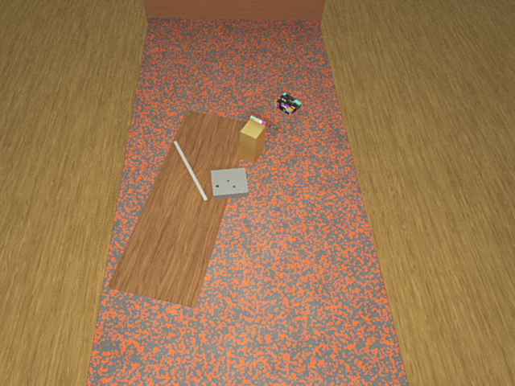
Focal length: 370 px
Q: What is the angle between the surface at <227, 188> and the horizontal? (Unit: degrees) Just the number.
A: 0
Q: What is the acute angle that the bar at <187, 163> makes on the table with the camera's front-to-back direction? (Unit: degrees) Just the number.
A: 33
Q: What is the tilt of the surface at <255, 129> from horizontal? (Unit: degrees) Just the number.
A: 1
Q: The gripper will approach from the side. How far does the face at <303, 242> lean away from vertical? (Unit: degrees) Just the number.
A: 90
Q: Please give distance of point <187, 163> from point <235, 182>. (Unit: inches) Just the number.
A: 6.9
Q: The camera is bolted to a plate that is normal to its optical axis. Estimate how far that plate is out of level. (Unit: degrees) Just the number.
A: 33
